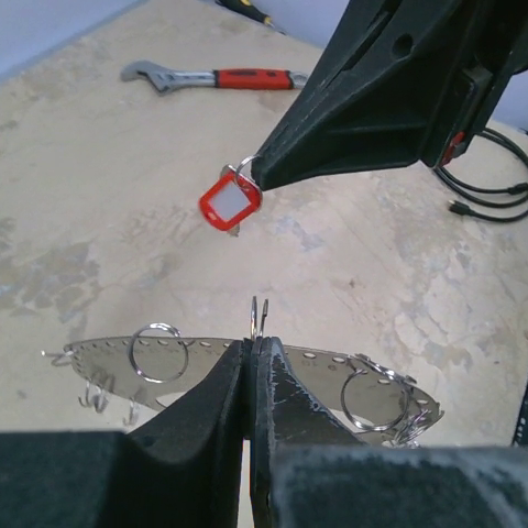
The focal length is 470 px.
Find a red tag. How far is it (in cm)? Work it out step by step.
Position in the image: (231, 200)
Endpoints: (211, 223), (249, 180)
Size in the image = sqrt((249 - 211)^2 + (223 - 180)^2) = 57 px
True size: about 2.7 cm
Distance from the camera = focal length * true size / size in the image = 470 * 2.7 / 57 = 22.3 cm
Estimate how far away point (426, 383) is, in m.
0.43
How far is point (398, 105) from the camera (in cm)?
20.7
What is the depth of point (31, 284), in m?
0.44
